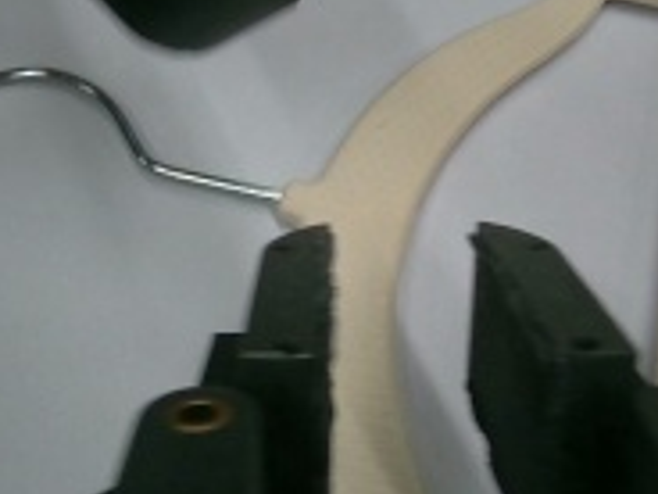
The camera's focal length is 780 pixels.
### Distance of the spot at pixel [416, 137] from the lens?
14.6 centimetres

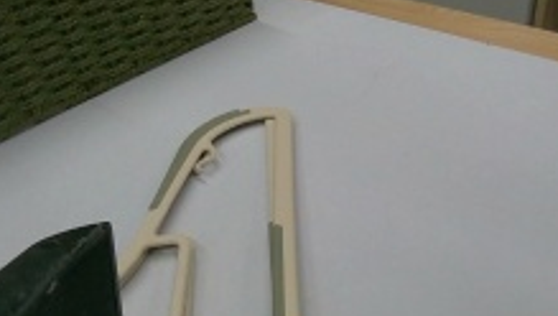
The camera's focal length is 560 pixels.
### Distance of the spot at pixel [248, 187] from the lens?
35.4 centimetres

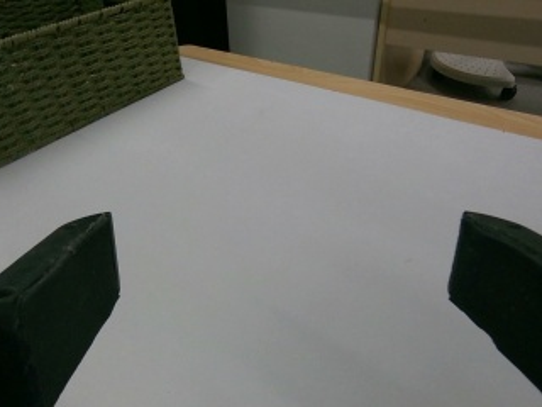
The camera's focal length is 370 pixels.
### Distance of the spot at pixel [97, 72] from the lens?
44.3 centimetres

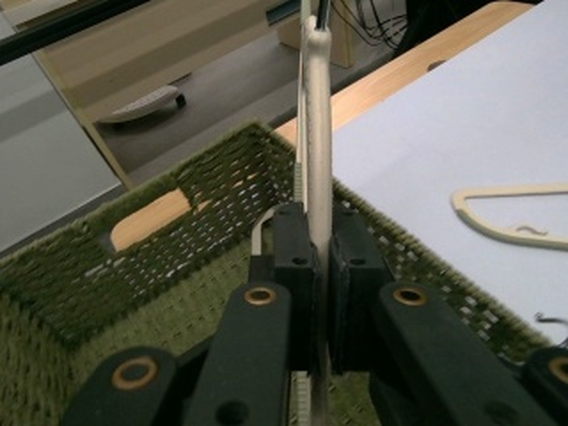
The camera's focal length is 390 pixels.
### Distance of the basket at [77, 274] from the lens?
32.6 centimetres

